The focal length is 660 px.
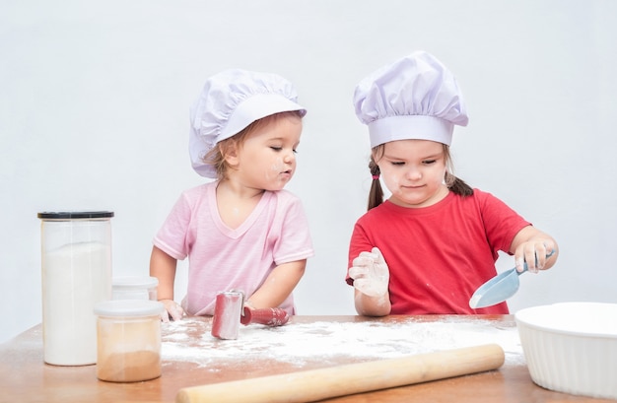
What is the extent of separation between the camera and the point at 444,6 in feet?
7.50

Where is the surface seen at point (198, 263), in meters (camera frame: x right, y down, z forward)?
(-0.24, 0.13, 1.43)

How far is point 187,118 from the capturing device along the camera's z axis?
7.61 ft

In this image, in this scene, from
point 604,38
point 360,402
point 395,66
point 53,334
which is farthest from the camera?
point 604,38

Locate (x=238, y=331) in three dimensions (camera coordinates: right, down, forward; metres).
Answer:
(-0.10, 0.19, 0.98)

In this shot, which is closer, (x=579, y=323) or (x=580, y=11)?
(x=579, y=323)

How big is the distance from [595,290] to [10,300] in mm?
2042

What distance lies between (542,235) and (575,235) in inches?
43.0

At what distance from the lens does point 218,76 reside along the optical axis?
1.43 meters

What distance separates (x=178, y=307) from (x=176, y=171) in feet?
3.78

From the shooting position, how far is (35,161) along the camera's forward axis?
7.55 ft

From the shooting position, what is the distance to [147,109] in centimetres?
230

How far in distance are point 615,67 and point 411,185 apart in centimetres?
124

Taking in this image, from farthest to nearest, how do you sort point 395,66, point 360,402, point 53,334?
point 395,66 → point 53,334 → point 360,402

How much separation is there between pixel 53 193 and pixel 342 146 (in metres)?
1.02

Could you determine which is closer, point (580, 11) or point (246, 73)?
point (246, 73)

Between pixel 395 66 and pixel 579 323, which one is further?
pixel 395 66

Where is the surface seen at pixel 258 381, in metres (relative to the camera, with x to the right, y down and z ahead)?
(-0.05, 0.17, 0.64)

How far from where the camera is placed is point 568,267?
7.52 ft

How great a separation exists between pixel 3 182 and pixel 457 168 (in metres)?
1.58

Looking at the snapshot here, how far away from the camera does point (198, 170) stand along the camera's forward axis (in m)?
1.53

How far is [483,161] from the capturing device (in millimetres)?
2295

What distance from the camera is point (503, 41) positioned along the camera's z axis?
226 centimetres
